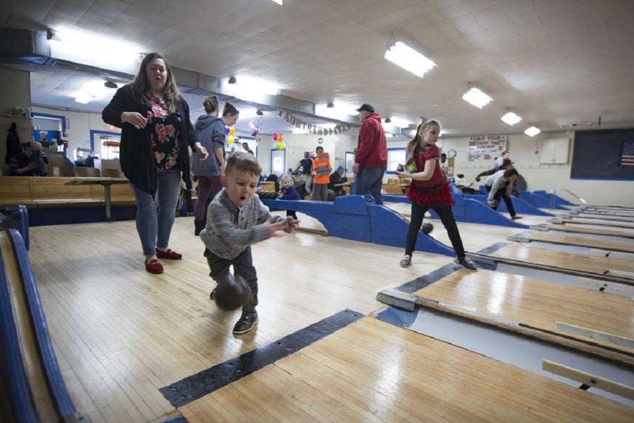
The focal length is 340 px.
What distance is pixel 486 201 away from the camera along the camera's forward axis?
7.74 m

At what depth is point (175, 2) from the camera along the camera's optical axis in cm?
424

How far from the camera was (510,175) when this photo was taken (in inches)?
236

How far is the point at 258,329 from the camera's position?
1629 mm

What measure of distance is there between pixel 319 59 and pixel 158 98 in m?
4.43

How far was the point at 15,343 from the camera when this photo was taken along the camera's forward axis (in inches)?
31.8

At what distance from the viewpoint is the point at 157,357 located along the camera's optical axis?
1.36m

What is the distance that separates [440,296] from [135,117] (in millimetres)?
2220

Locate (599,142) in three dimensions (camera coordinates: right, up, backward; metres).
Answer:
(10.48, 2.56, -12.48)

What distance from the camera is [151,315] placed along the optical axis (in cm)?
174

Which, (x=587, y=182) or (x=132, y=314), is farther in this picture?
(x=587, y=182)

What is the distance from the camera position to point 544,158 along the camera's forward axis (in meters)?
13.6

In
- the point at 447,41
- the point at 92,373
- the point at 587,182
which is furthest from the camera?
the point at 587,182

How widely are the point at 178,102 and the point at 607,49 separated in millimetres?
6427

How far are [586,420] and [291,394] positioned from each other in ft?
3.08

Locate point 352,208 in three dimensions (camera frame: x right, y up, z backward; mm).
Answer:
(422, 40, -3994)

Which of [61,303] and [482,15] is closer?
[61,303]

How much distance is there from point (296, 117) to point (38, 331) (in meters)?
10.1

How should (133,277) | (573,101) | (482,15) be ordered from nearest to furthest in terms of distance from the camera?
(133,277) < (482,15) < (573,101)

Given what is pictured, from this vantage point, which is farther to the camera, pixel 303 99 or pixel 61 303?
pixel 303 99

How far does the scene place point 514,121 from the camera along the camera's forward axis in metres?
10.6

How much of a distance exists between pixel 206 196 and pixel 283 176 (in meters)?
1.82

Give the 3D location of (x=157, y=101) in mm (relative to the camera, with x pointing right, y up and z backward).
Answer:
(-1141, 788, -2400)
